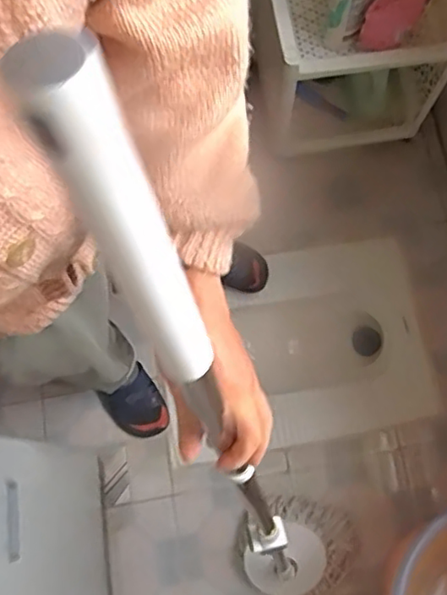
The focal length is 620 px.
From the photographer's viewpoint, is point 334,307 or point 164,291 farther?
point 334,307

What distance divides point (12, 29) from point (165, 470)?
1.21 meters

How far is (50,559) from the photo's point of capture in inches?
49.87

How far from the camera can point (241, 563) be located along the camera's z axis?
4.301 feet

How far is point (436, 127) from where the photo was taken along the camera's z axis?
1.51 meters

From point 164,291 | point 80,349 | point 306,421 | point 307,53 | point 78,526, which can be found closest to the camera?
point 164,291

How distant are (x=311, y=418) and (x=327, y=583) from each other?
0.35 m

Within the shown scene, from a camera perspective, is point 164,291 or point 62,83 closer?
point 62,83

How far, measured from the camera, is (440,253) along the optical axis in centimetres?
148.5

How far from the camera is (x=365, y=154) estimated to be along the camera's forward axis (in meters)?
1.53

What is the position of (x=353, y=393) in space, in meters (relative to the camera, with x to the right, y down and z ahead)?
(0.314, 0.230, 1.483)

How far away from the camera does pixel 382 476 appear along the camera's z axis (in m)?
1.38

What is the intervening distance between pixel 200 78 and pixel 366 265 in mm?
1210

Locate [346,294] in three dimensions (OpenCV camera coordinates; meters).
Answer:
(0.312, -0.008, 1.544)

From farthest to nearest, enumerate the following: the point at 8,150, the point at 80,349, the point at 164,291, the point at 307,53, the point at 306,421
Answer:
the point at 306,421
the point at 307,53
the point at 80,349
the point at 8,150
the point at 164,291

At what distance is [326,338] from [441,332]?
0.28m

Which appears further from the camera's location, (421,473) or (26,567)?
(421,473)

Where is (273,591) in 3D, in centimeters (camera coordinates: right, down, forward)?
(10.2, 58.2, 126.1)

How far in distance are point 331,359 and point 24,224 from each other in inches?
47.64

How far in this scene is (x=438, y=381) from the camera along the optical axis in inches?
56.92

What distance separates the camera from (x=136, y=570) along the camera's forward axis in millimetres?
1325

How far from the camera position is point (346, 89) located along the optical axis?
1490 mm

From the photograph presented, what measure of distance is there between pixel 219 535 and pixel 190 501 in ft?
0.30
